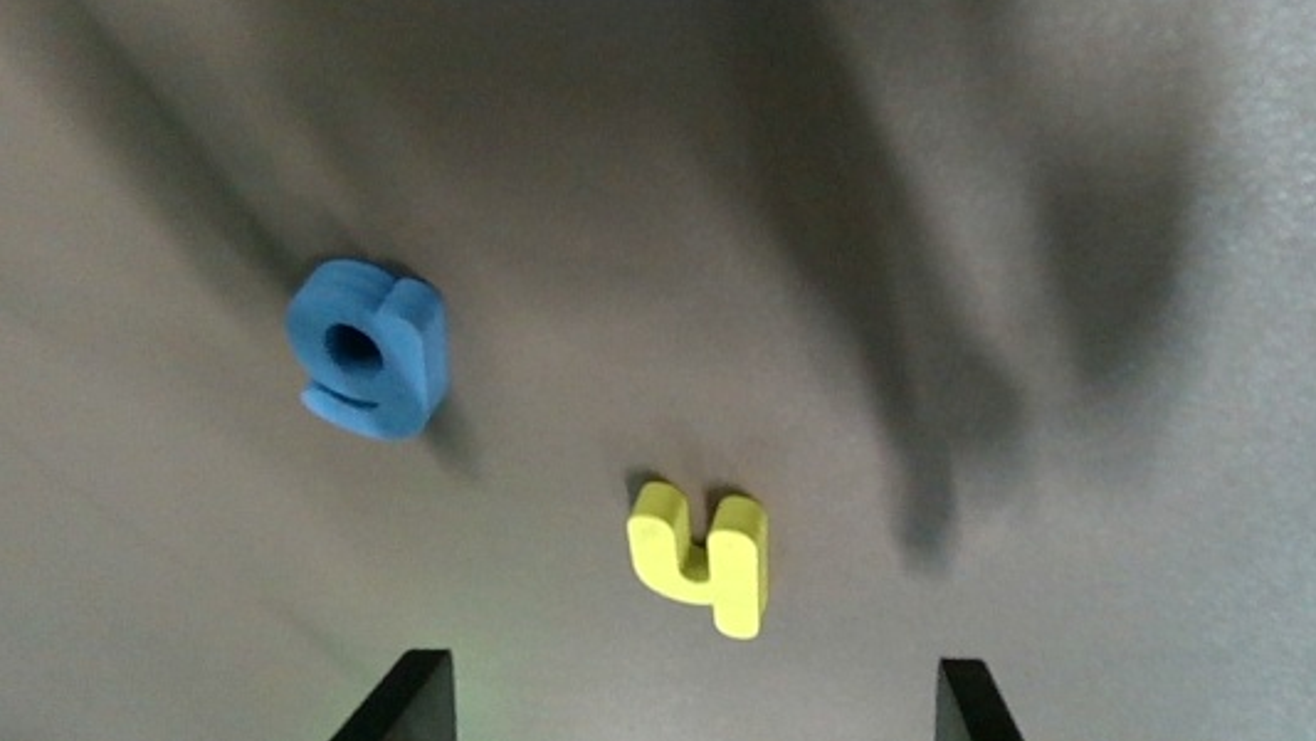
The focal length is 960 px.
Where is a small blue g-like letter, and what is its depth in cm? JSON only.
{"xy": [366, 329], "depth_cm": 14.4}
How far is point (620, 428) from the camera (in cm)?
15.8
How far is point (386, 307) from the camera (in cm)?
14.3
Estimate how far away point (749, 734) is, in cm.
22.2
